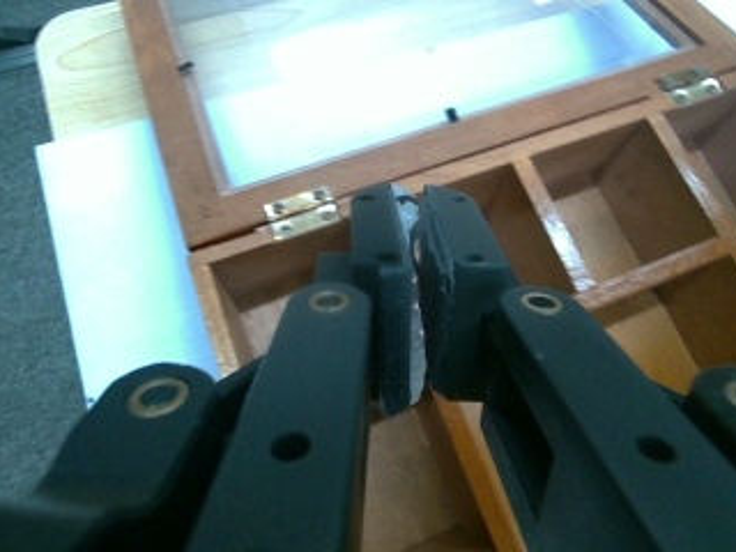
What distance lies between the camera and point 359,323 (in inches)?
2.94

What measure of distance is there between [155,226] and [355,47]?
0.151 meters

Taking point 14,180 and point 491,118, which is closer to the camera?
point 491,118

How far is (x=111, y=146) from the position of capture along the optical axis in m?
0.240

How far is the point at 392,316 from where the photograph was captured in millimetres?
88

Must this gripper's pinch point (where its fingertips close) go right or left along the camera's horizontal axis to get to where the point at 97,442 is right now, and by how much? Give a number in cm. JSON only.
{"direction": "left", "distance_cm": 3.7}

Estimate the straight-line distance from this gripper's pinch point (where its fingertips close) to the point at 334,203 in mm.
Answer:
83

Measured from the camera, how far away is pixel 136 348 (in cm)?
21.3

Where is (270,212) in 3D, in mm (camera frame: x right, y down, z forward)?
(-36, -23, 183)

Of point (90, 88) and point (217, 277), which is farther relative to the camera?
point (90, 88)

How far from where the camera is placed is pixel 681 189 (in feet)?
0.650

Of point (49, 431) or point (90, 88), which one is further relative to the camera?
point (49, 431)

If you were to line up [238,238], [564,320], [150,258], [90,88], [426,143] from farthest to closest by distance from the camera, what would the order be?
[90,88] > [150,258] > [426,143] > [238,238] > [564,320]

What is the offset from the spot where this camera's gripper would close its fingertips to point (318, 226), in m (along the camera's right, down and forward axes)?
(-0.024, -0.013, 0.073)

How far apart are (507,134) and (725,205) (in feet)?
0.445

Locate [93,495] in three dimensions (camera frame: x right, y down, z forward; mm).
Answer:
(-28, 22, 51)

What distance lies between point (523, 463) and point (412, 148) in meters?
0.144

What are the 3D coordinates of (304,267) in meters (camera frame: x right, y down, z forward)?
(-0.026, -0.003, 0.210)

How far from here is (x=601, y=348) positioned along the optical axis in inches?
2.71

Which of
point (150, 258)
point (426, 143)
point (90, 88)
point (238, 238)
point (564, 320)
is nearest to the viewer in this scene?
point (564, 320)

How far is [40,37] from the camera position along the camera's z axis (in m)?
0.283

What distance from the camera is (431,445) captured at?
0.205m

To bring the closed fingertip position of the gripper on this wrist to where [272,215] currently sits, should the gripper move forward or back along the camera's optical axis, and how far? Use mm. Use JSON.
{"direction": "forward", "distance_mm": 75}

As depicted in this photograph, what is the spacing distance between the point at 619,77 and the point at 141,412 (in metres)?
0.228

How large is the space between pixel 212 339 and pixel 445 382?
0.098 metres

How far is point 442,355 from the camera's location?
0.295 ft

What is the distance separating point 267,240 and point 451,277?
0.107m
